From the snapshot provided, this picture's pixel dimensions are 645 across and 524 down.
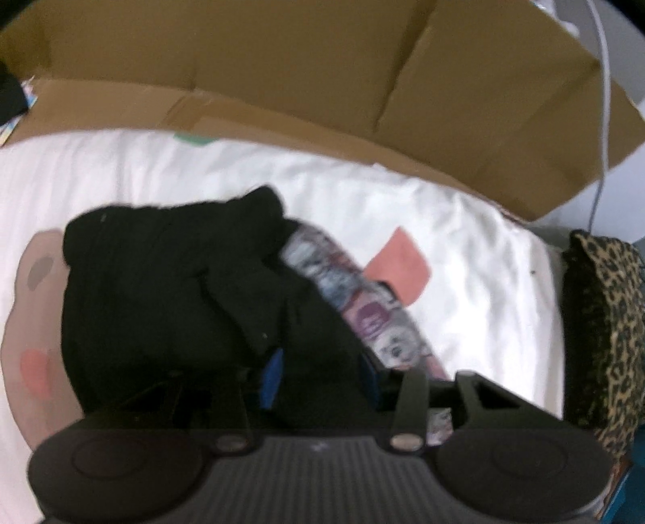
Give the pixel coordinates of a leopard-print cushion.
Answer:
[605,322]

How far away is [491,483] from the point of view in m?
0.042

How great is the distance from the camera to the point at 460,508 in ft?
0.125

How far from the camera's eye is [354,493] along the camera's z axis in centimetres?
4.6

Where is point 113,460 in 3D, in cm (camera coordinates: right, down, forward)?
(-4.7, 4.0, 4.7)

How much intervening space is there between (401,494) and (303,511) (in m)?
0.018

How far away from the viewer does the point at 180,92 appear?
0.263m

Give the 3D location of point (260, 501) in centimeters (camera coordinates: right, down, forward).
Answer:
(-1.1, 4.0, 4.4)

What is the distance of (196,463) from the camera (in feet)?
0.170

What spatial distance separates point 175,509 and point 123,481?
1.4cm

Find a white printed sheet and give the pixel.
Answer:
(463, 282)

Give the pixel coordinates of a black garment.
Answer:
(161, 302)

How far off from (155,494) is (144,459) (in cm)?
1.2

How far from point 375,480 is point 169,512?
0.132 feet

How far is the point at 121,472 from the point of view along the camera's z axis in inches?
1.72

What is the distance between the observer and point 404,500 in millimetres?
43

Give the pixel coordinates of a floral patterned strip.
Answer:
(363, 315)

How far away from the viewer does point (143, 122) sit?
24.8 centimetres
